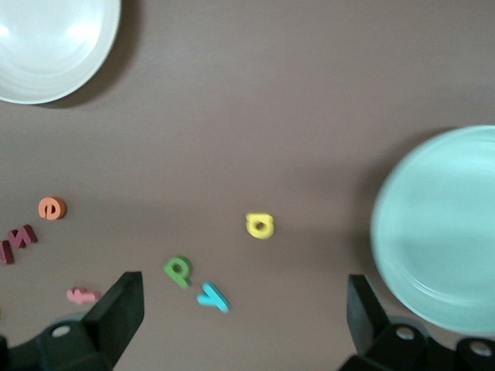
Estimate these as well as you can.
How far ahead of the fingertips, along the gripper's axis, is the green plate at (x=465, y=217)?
17.1 centimetres
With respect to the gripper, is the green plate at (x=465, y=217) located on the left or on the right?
right
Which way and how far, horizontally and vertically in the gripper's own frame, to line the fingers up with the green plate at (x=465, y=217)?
20.0 centimetres to the right and 2.1 centimetres down
